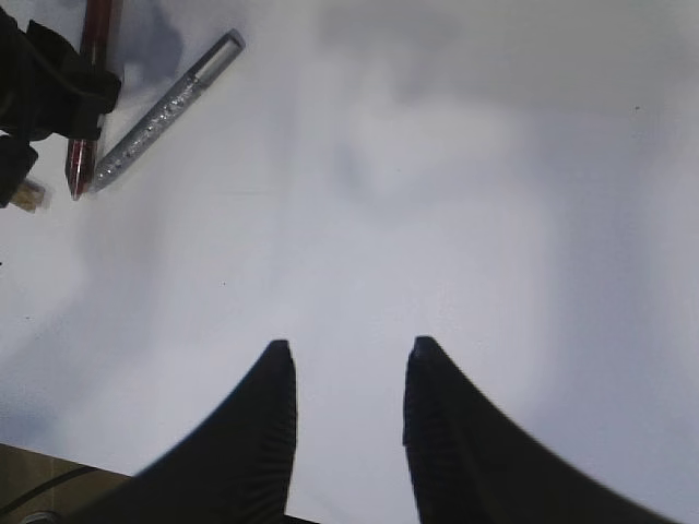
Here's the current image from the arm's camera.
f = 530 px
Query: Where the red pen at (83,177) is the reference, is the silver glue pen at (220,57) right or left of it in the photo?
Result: Right
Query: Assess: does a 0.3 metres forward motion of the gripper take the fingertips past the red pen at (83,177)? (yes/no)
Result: Yes
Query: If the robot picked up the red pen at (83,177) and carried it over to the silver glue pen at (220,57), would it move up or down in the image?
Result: Up
